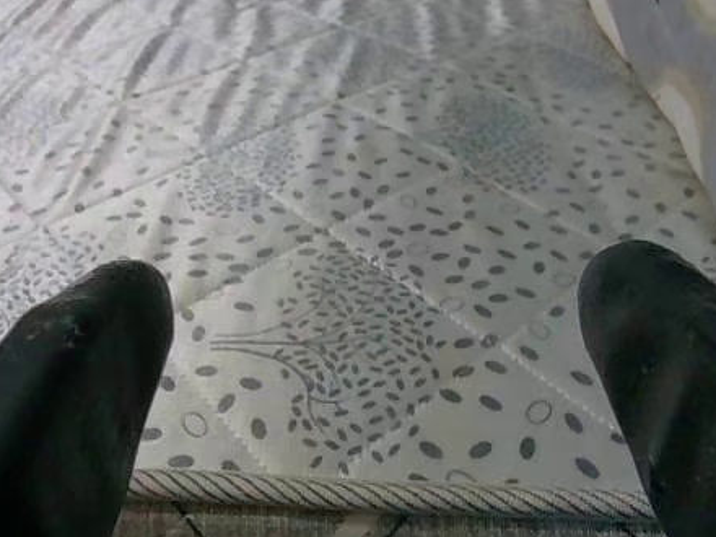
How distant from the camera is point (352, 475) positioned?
21.9 centimetres

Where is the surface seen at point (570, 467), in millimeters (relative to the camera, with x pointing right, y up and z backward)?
(70, -65, -221)

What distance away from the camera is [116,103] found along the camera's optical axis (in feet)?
1.38

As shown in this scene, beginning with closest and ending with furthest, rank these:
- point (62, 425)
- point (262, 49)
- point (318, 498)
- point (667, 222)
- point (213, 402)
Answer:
point (62, 425) < point (318, 498) < point (213, 402) < point (667, 222) < point (262, 49)

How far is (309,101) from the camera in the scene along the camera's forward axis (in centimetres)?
41.8

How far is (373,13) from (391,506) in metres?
0.43

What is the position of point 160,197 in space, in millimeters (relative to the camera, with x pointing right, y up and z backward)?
(-102, 36, -339)

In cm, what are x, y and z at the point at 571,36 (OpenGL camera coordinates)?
(15.8, 17.1, -49.0)

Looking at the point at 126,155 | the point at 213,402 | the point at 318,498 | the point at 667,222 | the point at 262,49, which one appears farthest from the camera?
the point at 262,49

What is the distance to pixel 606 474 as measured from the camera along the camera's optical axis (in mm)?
219

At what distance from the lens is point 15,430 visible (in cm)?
6.1

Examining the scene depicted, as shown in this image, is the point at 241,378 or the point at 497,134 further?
the point at 497,134

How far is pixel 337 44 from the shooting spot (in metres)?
0.48

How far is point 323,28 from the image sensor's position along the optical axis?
511 mm

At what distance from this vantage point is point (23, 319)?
0.08 metres

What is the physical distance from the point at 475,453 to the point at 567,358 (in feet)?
0.19

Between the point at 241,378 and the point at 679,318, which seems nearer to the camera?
the point at 679,318

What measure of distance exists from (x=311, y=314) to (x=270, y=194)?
91 mm

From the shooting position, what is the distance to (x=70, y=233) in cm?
31.9

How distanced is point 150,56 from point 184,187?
0.18 m

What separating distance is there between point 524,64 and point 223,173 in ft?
0.75

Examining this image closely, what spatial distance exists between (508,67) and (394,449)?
1.030 ft

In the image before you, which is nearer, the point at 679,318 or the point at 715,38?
the point at 679,318
